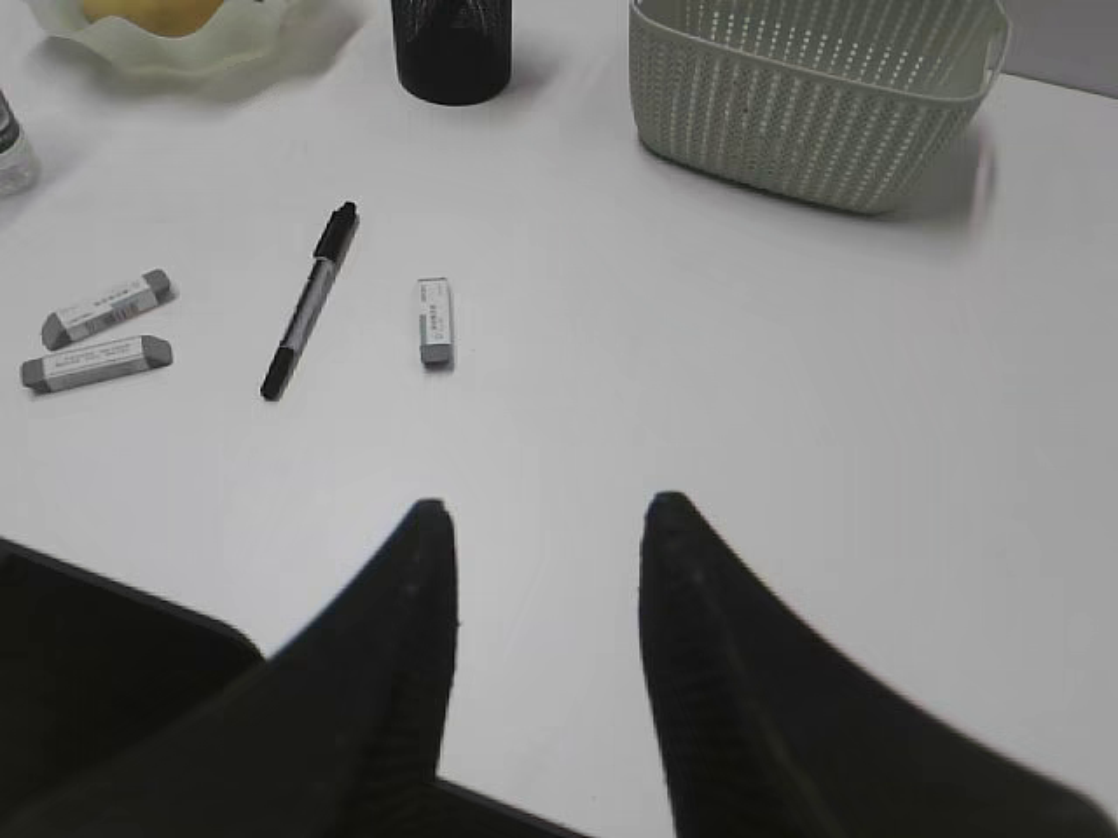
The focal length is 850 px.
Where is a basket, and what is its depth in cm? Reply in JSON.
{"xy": [813, 89], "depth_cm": 44.2}
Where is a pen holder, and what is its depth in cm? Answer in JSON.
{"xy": [451, 42], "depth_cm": 53.0}
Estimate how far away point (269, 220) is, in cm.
47.5
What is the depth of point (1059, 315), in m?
0.458
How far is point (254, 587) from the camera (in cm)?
34.4
